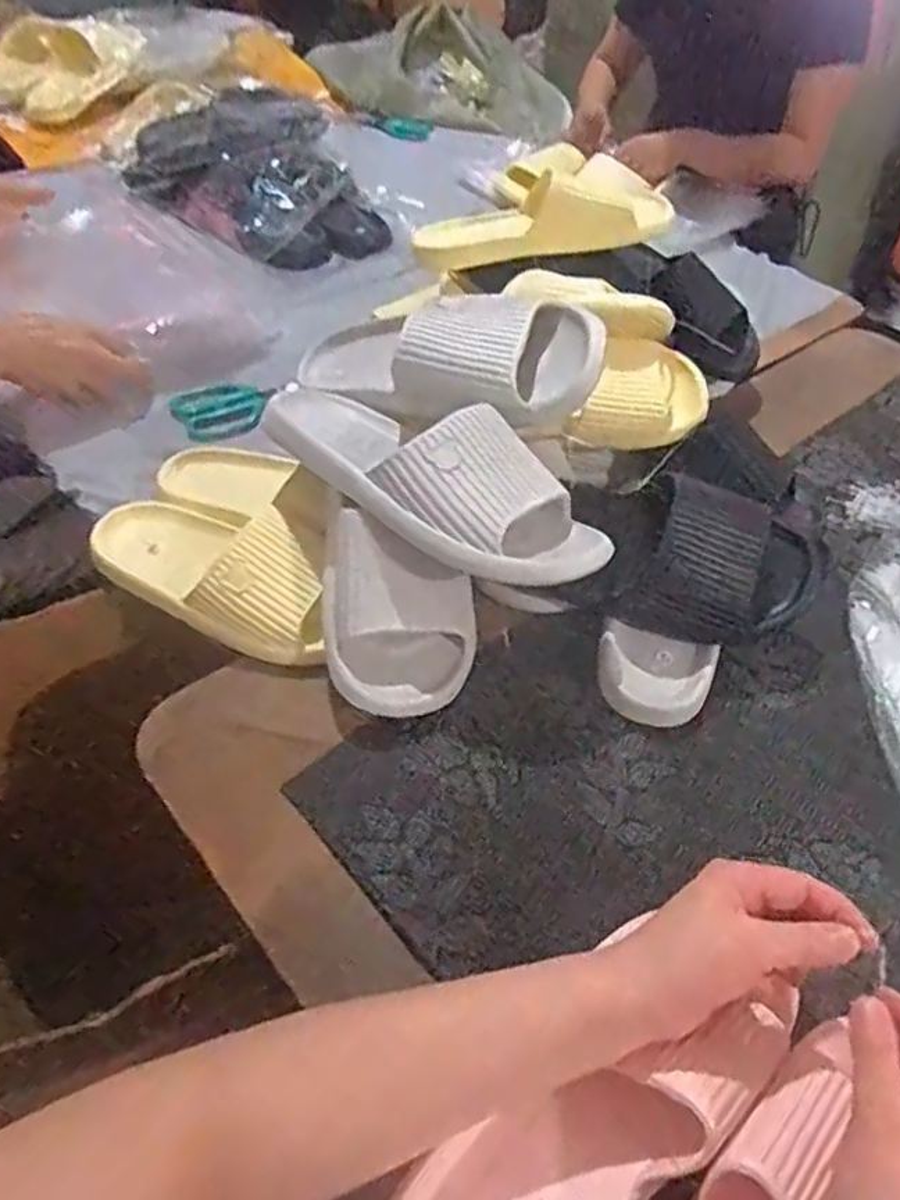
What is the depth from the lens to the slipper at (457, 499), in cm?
57.9
